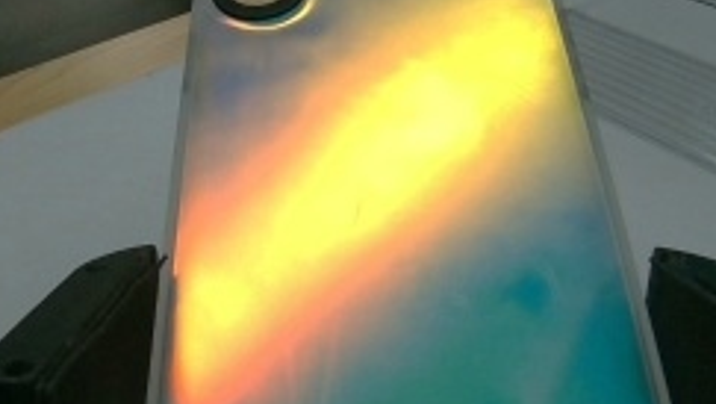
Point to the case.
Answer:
(402, 263)

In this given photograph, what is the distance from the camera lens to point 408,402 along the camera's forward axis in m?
0.077

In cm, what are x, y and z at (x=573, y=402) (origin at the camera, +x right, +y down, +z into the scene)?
(2.7, 2.6, 8.1)

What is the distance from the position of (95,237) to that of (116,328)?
0.687 ft

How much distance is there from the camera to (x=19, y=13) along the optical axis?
178.3 centimetres

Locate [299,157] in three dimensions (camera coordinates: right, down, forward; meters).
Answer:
(-0.009, -0.006, 0.096)

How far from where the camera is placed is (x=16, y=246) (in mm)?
262

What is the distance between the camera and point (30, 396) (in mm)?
60

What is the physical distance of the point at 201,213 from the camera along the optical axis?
90 mm

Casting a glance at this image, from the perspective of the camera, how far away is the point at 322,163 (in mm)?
95

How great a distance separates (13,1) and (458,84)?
81.84 inches

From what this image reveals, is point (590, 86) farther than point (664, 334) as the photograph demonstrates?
Yes

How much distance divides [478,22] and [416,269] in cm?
5.0

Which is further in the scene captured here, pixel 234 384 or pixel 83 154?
pixel 83 154

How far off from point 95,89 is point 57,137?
8.2 cm

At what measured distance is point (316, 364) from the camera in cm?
7.9

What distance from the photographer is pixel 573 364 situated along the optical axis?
0.083 metres

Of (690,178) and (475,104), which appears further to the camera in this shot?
(690,178)
